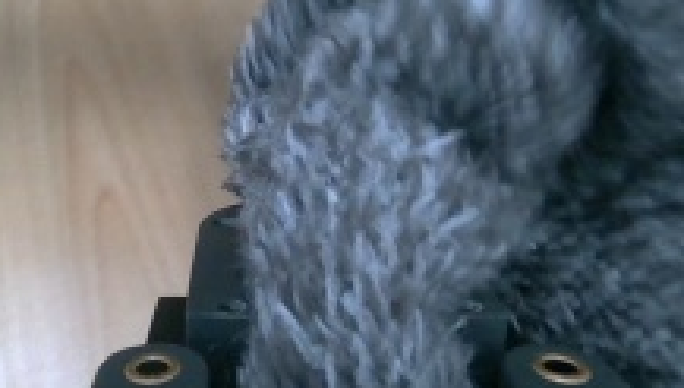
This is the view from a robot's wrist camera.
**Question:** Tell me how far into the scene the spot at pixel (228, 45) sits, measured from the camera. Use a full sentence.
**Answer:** The spot at pixel (228, 45) is at a depth of 19.8 cm.

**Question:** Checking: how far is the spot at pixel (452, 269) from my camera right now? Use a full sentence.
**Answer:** Relative to the camera, the spot at pixel (452, 269) sits at a depth of 7.8 cm.

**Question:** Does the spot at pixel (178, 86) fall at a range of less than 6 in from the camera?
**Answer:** no

